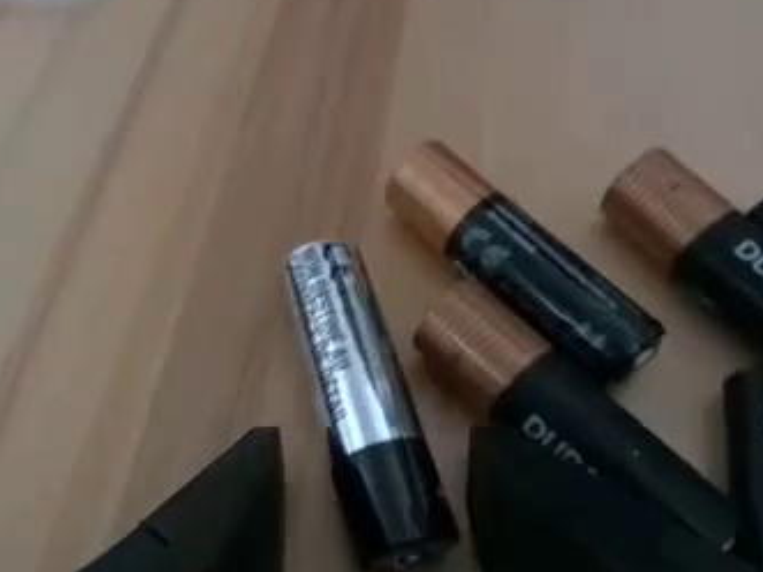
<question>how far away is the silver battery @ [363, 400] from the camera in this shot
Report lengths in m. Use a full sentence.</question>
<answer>In this image, the depth of the silver battery @ [363, 400] is roughly 0.10 m.</answer>
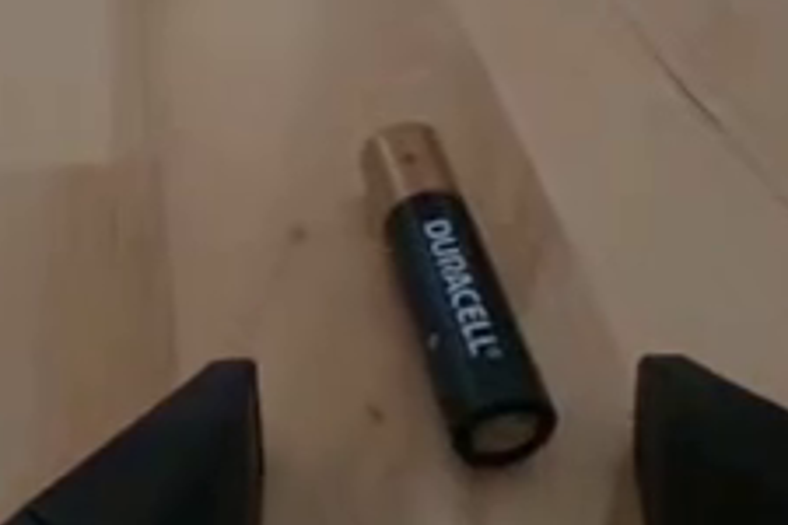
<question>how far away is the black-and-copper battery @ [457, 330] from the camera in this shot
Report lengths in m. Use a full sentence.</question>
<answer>In this image, the depth of the black-and-copper battery @ [457, 330] is roughly 0.11 m.</answer>
